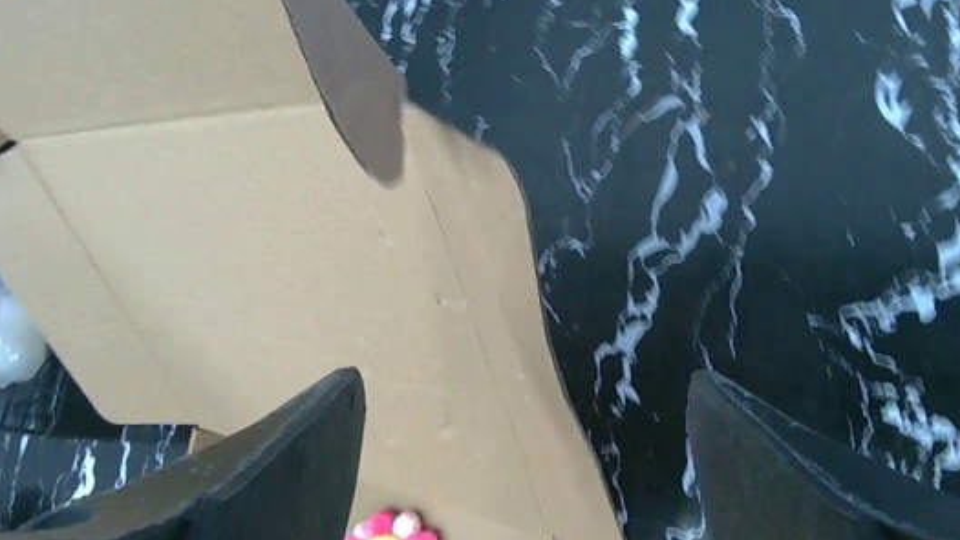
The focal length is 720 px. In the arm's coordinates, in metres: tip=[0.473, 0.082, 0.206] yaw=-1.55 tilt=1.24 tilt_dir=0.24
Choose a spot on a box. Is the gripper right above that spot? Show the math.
Box: pixel (205, 187)
Where the gripper would land: (768, 444)
Gap right in the picture ≈ -0.156 m
Gap up in the picture ≈ 0.091 m
Picture right, in the arm's axes = (cos(yaw), sin(yaw)) = (cos(-1.55), sin(-1.55)) = (0.021, -1.000)
Picture up, in the arm's axes = (-sin(yaw), cos(yaw)) = (1.000, 0.021)
Move = gap right × picture right + gap up × picture up = -0.156 × (0.021, -1.000) + 0.091 × (1.000, 0.021) = (0.088, 0.158) m
New position = tip + move = (0.473, 0.082) + (0.088, 0.158) = (0.561, 0.240) m
Distance to move = √(0.088² + 0.158²) = 0.181 m
Lined up (within 0.02 m)? 0.181 ≥ 0.02, so no
